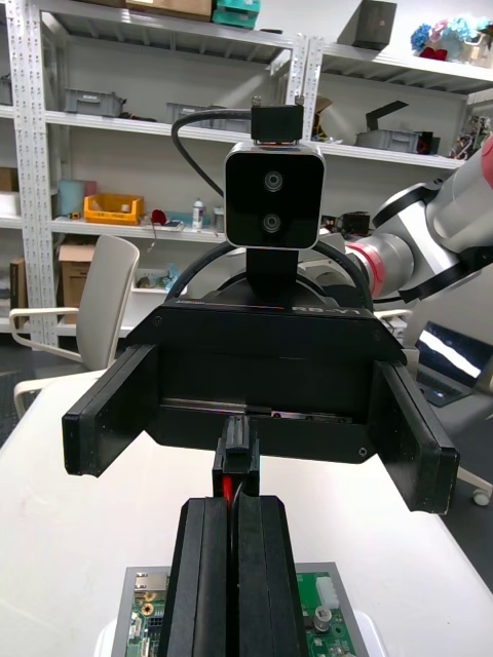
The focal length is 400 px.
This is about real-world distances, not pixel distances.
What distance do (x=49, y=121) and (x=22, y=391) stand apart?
1.787 meters

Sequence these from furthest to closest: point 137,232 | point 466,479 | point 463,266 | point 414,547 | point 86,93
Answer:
point 137,232 > point 86,93 > point 466,479 > point 414,547 > point 463,266

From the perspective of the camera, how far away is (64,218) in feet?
7.887

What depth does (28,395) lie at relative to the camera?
96.0cm

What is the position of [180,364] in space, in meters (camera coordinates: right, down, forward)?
(-0.025, 0.015, 0.163)

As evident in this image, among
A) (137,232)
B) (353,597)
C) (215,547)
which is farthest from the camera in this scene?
(137,232)

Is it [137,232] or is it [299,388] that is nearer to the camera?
[299,388]

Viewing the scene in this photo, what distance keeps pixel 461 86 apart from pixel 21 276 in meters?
3.005

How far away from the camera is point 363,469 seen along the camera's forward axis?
72.8cm

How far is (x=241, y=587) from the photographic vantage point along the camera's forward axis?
0.081 metres

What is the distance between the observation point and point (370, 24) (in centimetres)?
212.4

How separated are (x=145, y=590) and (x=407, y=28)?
3.142 metres

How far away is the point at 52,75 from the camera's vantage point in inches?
88.31

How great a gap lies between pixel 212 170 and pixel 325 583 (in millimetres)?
2684

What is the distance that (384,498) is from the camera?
664mm

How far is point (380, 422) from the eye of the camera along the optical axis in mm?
147

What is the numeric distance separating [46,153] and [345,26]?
5.999 ft

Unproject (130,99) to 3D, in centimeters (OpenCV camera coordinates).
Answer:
(-71.0, -144.8, 253.3)

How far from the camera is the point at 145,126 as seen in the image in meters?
2.163

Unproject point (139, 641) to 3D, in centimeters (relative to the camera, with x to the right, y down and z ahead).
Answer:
(-7.7, 23.4, 29.6)

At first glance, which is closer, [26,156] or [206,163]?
[26,156]

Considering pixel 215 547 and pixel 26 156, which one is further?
pixel 26 156

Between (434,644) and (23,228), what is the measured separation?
99.30 inches
